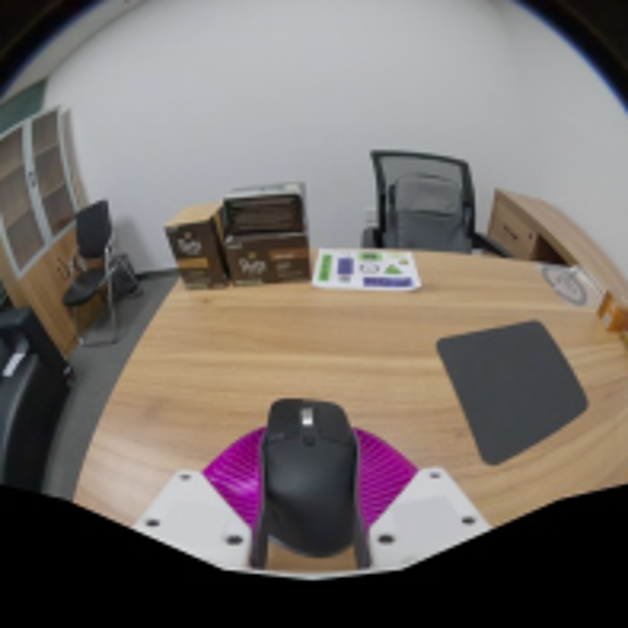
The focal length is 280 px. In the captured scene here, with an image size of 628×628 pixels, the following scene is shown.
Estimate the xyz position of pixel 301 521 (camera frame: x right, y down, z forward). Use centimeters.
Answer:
(-0.6, 9.4, 10.2)

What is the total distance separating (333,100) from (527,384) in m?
1.56

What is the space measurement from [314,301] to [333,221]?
1339 millimetres

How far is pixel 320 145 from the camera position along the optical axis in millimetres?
1377

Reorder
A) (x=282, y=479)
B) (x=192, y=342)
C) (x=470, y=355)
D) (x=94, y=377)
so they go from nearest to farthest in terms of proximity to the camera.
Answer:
(x=282, y=479)
(x=470, y=355)
(x=192, y=342)
(x=94, y=377)

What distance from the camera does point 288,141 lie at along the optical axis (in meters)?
1.37

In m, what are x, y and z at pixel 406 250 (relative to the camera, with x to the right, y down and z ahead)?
(0.305, -0.214, 0.875)

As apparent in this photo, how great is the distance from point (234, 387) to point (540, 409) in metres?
0.43

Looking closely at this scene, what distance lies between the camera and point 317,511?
0.10 m

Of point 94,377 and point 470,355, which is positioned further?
point 94,377

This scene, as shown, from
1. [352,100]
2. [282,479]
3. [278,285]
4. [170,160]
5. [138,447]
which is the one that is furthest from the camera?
[170,160]

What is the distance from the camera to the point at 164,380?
0.36 metres

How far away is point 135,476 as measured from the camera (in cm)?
24.6

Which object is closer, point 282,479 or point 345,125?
point 282,479

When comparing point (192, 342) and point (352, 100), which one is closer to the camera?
point (192, 342)

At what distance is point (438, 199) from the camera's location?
0.86m

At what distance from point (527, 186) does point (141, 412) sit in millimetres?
2176

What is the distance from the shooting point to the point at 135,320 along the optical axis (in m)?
1.65

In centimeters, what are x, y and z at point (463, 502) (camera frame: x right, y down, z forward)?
(5.3, 6.5, 7.0)

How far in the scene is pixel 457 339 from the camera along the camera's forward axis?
1.256 feet

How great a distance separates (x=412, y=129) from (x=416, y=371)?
1498 millimetres

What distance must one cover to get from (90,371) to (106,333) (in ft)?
1.10

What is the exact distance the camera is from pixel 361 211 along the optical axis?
1.62 metres
